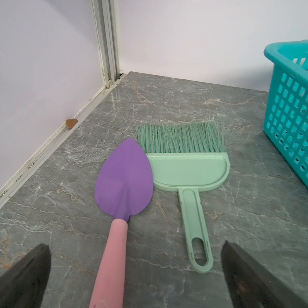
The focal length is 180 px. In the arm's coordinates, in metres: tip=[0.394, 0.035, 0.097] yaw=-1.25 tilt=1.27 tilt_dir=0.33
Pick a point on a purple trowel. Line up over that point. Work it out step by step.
Purple trowel: at (124, 178)
Going straight down, the gripper lands at: (135, 291)
Offset right in the image ≈ -0.012 m
Offset up in the image ≈ 0.108 m
Image right, in the arm's axes = (cos(yaw), sin(yaw)) = (cos(-1.25), sin(-1.25)) = (0.315, -0.949)
Image up, in the arm's axes = (-sin(yaw), cos(yaw)) = (0.949, 0.315)
Move = offset right × image right + offset up × image up = -0.012 × (0.315, -0.949) + 0.108 × (0.949, 0.315) = (0.099, 0.045) m
Goal = tip + move = (0.394, 0.035) + (0.099, 0.045) = (0.493, 0.080) m
Distance to move = √(0.099² + 0.045²) = 0.109 m
Already lined up (within 0.02 m)? 0.109 ≥ 0.02, so no
